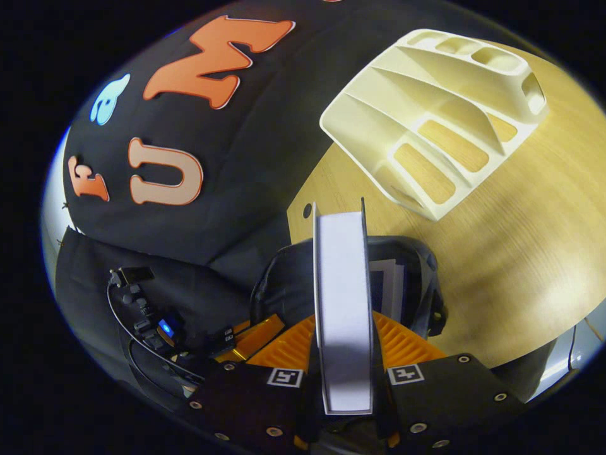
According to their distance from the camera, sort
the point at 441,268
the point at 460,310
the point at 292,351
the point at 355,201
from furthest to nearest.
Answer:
the point at 355,201
the point at 441,268
the point at 460,310
the point at 292,351

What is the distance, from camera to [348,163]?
526mm

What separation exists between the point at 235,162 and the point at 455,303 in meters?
0.682

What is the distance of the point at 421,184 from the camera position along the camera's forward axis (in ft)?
0.983

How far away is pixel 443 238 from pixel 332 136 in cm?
25.2

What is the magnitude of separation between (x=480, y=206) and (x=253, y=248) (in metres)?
0.946

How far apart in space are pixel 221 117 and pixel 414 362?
635 millimetres

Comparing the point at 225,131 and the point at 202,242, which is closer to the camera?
the point at 225,131

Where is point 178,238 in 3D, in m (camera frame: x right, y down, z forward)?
(-0.571, 0.051, 0.801)

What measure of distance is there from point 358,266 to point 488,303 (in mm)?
224

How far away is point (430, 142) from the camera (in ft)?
0.943

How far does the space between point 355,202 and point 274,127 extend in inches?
13.64

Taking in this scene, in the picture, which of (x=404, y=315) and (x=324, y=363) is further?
(x=404, y=315)

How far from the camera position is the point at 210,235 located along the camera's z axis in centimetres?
85.3

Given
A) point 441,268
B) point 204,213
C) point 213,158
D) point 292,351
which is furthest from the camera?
point 204,213

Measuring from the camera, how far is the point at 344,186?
0.520 m

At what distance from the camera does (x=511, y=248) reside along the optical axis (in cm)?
14.7

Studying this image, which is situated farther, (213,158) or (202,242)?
(202,242)

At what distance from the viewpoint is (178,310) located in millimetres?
760

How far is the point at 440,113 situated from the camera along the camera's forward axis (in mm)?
262

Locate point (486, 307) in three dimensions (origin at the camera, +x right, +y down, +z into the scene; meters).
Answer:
(0.229, 0.119, 0.161)

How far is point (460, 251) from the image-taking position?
218 millimetres

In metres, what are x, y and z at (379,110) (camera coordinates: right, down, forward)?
(0.125, -0.241, 0.289)
